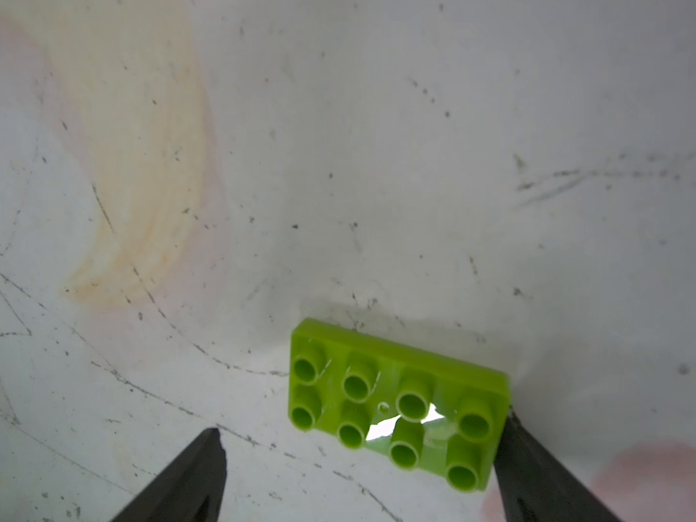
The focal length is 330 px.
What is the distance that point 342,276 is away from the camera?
10.1 cm

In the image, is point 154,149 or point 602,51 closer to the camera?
point 602,51

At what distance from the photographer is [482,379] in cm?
8.8

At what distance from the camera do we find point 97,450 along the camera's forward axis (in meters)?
0.177

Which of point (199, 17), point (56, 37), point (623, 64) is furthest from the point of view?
point (56, 37)

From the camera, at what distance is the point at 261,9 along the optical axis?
0.089 meters

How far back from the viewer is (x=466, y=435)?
0.276 ft

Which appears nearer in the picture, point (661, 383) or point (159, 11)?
point (661, 383)

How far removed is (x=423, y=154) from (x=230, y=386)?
108 millimetres

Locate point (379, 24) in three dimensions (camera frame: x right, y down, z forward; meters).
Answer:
(0.008, -0.054, 0.080)

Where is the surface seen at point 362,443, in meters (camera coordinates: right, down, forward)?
(0.004, 0.051, 0.097)

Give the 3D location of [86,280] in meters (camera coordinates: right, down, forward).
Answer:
(-0.113, 0.008, 0.144)

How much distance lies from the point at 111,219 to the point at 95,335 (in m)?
0.057

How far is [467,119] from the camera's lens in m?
0.079

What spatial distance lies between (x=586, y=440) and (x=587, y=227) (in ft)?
0.181

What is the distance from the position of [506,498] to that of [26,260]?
8.48 inches

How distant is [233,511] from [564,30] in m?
0.199

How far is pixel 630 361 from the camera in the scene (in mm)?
79

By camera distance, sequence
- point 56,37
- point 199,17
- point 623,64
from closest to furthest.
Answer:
point 623,64 → point 199,17 → point 56,37

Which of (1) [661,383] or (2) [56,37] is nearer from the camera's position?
(1) [661,383]

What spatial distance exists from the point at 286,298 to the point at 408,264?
4.3cm

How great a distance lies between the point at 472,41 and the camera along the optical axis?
0.074 metres

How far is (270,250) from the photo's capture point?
0.108 meters
